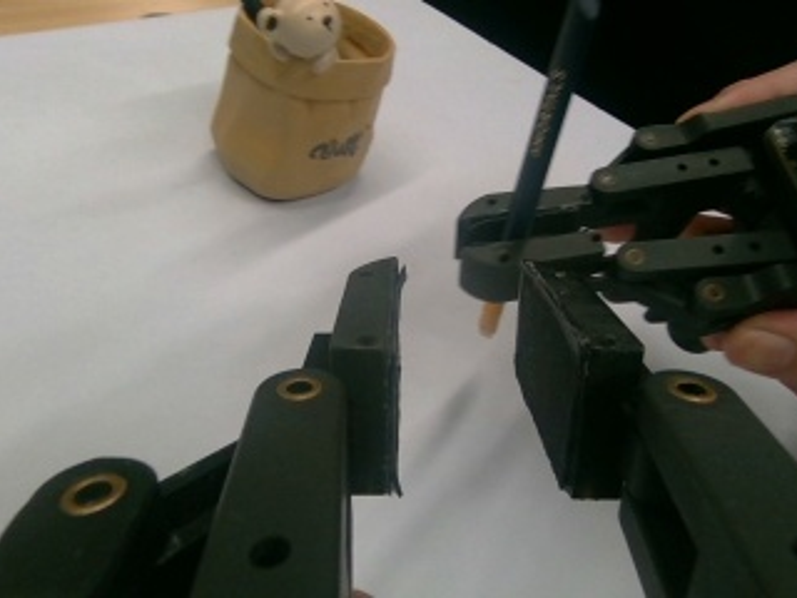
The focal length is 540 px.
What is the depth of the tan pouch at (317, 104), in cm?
25.6
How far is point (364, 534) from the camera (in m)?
0.18
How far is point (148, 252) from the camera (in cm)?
23.7
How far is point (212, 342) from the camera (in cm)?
21.7
